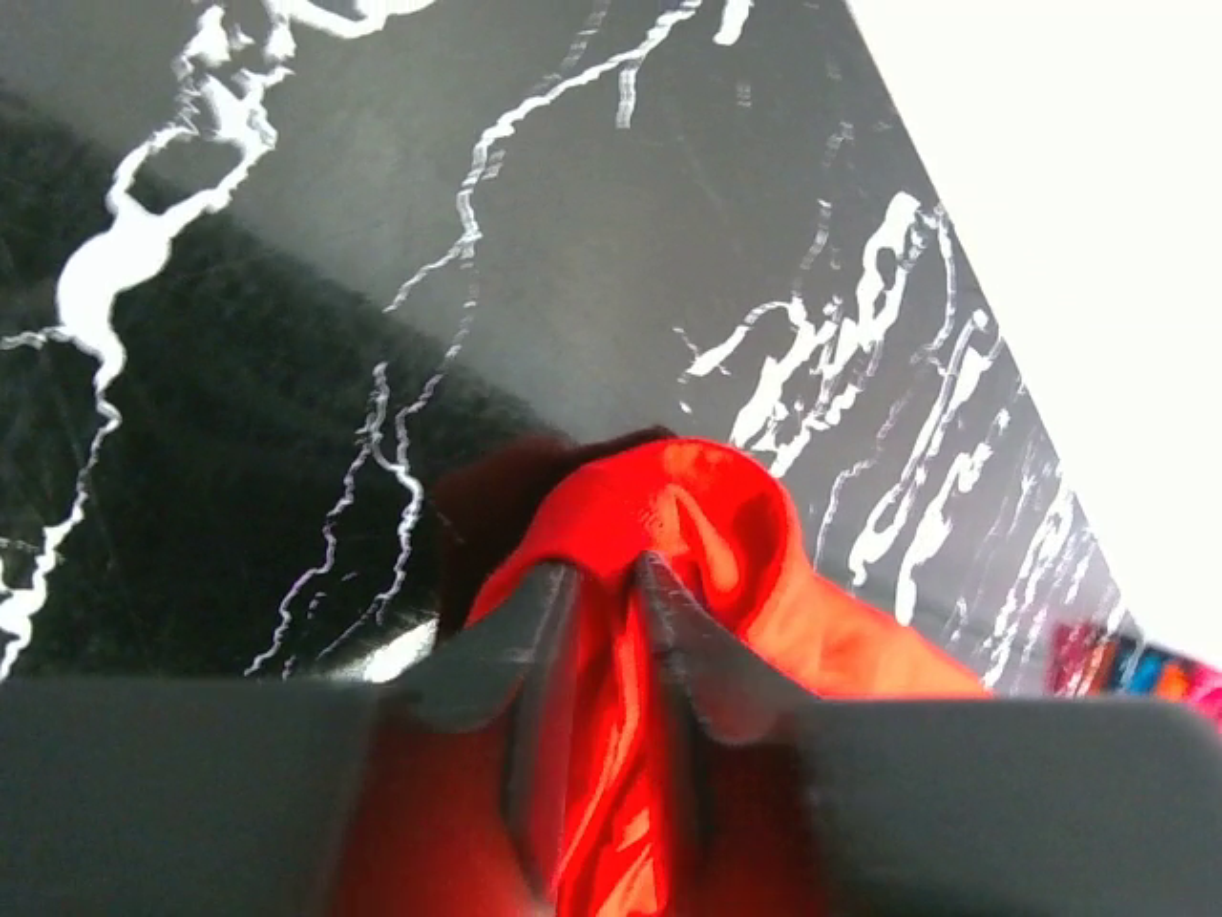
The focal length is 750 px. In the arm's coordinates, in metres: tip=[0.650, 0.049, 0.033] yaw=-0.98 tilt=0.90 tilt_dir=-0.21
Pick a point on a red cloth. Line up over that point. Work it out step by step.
Red cloth: pixel (694, 501)
Going straight down, the gripper lands at: (604, 561)
Gap right in the picture ≈ 0.024 m
Gap up in the picture ≈ 0.008 m
Picture right, in the arm's axes = (cos(yaw), sin(yaw)) = (cos(-0.98), sin(-0.98)) = (0.557, -0.830)
Picture up, in the arm's axes = (-sin(yaw), cos(yaw)) = (0.830, 0.557)
Move = gap right × picture right + gap up × picture up = 0.024 × (0.557, -0.830) + 0.008 × (0.830, 0.557) = (0.020, -0.015) m
Goal = tip + move = (0.650, 0.049) + (0.020, -0.015) = (0.670, 0.034) m
Distance to move = √(0.020² + (-0.015)²) = 0.025 m
Lined up already (within 0.02 m)? 0.025 ≥ 0.02, so no
